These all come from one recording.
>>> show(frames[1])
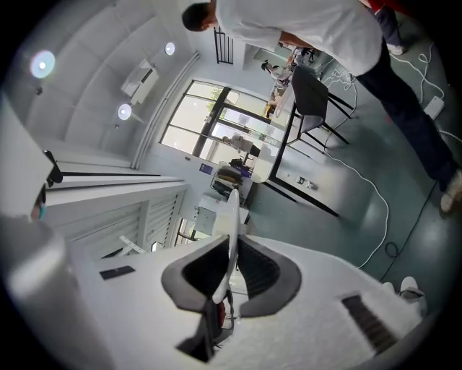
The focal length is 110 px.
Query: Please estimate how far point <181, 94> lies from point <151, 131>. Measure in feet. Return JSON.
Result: {"estimate_ft": 7.5}
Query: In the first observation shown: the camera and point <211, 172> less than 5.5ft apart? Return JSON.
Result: {"estimate": false}
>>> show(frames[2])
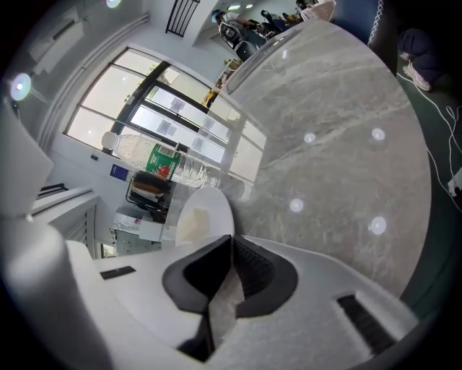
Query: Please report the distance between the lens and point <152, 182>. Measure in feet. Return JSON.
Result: {"estimate_ft": 7.5}
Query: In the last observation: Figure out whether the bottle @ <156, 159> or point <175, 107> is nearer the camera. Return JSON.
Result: {"estimate": "bottle @ <156, 159>"}
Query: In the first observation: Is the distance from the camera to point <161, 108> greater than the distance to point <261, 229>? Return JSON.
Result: {"estimate": true}
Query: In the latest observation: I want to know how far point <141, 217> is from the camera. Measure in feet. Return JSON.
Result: {"estimate_ft": 7.5}
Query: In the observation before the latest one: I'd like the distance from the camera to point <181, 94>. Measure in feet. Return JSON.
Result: {"estimate_ft": 13.2}
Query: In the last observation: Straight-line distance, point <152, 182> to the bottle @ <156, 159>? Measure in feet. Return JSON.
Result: {"estimate_ft": 9.1}
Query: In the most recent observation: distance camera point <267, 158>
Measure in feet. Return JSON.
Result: {"estimate_ft": 0.4}
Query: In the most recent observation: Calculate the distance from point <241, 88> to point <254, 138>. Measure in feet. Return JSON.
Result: {"estimate_ft": 0.8}
